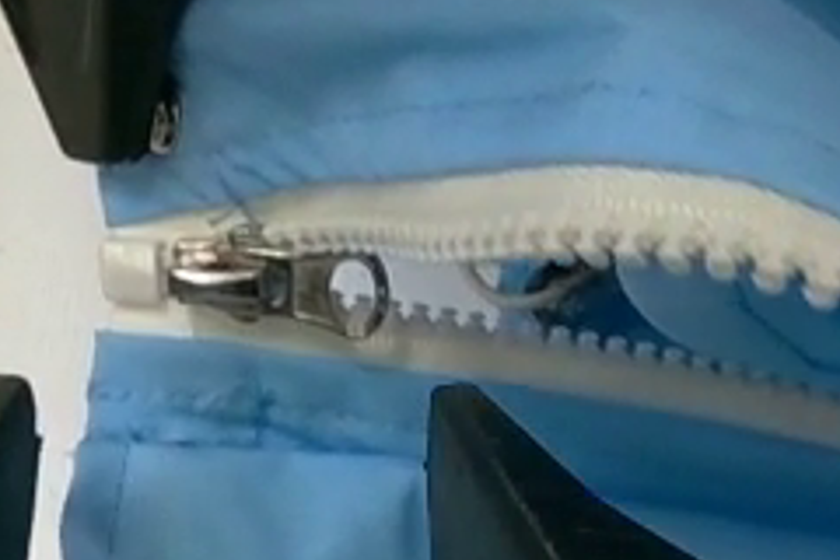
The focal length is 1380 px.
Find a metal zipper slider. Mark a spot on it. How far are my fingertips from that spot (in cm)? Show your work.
Where the fingertips would meet: at (225, 412), depth ≈ 14.9 cm
Metal zipper slider: at (236, 278), depth ≈ 16.2 cm
Forward = object depth - fingertip depth = 16.2 - 14.9 = 1.3 cm
Right of the fingertips ≈ 0.1 cm
Down from the fingertips ≈ -1.4 cm
Straight-line distance = √(forward² + right² + down²) = √(1.3² + 0.1² + (-1.4)²) = 1.9 cm
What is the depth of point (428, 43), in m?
0.13
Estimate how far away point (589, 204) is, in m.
0.11
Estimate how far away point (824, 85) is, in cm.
11.1
